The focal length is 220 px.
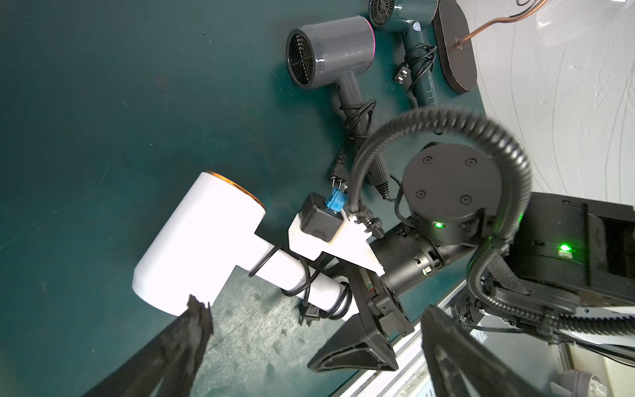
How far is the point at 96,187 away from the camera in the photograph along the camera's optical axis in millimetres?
216

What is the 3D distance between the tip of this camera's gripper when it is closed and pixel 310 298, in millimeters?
162

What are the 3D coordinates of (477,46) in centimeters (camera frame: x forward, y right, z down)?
(61.0, 44.8, -37.2)

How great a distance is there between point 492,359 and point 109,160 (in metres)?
0.312

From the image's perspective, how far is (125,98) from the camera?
234mm

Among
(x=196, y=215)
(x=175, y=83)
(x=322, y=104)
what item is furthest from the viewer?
(x=322, y=104)

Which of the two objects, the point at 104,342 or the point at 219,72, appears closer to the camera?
the point at 104,342

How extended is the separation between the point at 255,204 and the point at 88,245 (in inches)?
6.31

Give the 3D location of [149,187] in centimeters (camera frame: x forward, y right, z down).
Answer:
(23.6, -17.4, -0.4)

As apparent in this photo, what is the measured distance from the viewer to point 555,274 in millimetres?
165

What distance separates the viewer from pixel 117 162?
0.742ft

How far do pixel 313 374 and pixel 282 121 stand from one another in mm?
325

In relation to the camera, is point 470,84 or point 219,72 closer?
point 219,72

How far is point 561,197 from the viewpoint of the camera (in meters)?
0.181

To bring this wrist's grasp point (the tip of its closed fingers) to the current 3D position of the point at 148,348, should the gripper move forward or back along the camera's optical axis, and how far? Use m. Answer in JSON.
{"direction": "back", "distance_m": 0.025}

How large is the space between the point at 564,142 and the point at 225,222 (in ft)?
2.493

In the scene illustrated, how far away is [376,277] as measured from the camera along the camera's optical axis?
0.724 ft

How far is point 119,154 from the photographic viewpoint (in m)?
0.227

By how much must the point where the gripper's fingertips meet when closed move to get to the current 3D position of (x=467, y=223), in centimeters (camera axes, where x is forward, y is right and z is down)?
(6.4, 11.0, -2.9)

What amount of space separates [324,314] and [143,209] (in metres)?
0.228

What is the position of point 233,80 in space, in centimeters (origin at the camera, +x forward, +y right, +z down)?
(28.9, -10.5, -13.5)

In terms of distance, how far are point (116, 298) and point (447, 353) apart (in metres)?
0.278

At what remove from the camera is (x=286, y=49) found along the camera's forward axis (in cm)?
30.8

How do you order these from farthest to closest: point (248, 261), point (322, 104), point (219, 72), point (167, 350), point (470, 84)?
point (470, 84), point (322, 104), point (219, 72), point (248, 261), point (167, 350)

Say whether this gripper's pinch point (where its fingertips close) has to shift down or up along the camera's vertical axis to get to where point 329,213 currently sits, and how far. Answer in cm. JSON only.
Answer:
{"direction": "up", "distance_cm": 3.1}

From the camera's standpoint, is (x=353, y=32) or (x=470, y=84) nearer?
(x=353, y=32)

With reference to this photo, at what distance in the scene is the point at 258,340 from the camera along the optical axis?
0.269m
